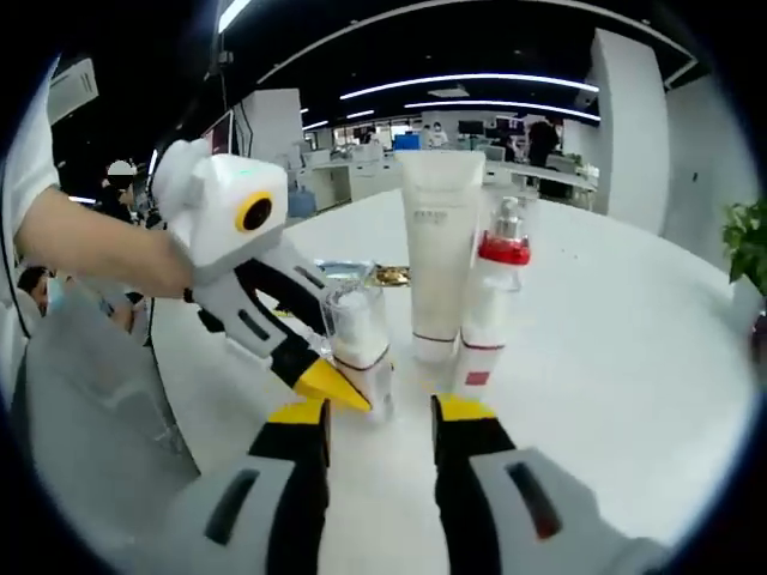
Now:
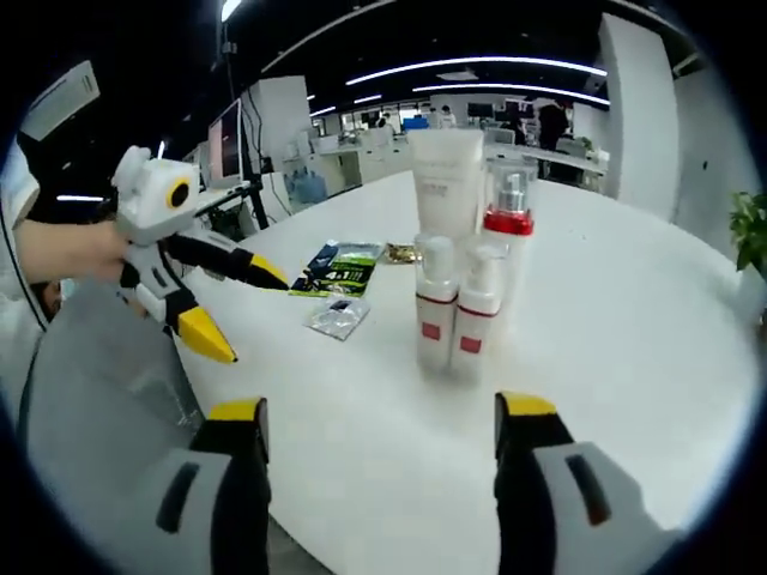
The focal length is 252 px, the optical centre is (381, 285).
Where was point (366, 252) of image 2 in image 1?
[352, 272]
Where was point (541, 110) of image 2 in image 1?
[531, 127]
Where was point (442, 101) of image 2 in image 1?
[433, 117]
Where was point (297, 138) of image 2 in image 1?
[289, 151]
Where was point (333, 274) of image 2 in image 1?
hidden
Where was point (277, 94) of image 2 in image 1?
[271, 106]
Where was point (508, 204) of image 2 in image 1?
[505, 231]
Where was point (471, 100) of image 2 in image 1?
[462, 117]
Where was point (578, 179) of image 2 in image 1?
[567, 194]
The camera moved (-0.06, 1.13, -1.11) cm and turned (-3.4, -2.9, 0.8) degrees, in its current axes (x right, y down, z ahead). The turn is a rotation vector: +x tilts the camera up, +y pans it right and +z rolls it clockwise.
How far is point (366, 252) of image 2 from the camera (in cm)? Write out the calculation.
Match in image 1: (352, 272)
Lens distortion: small
Corrected for the turn = (352, 272) rotated by (3.4, 2.9, -0.8) degrees = (364, 257)
Shift in y = 257 - 252 = 5 px, too small to triangulate
Estimated depth ≈ 40.6 cm
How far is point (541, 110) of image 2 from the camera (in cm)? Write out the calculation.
Match in image 1: (531, 127)
Lens distortion: too large to triangulate
Estimated depth ≈ 240.7 cm
